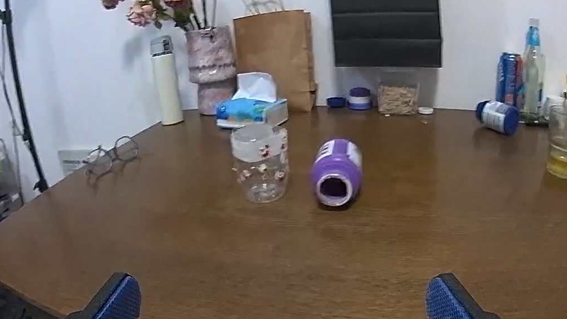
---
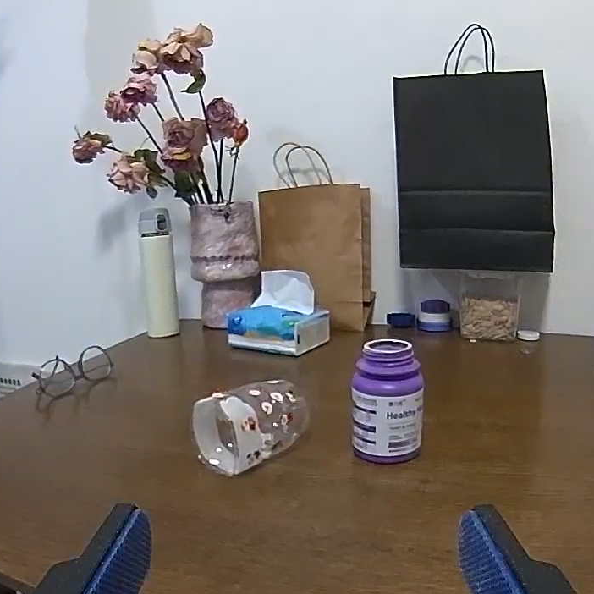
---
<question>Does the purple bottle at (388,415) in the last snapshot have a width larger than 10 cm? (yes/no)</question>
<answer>no</answer>
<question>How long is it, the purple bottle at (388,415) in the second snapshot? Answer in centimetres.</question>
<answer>about 10.9 cm</answer>
